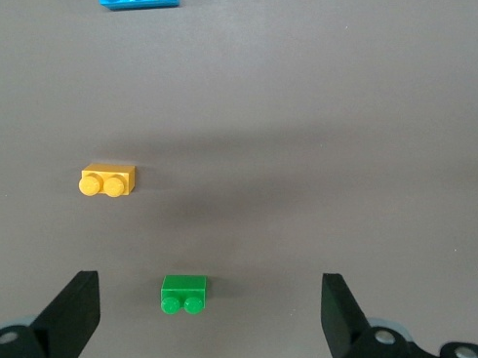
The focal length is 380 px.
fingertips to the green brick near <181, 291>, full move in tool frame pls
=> Left by 68 mm, down by 187 mm and forward by 357 mm
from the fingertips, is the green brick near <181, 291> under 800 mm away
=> Yes
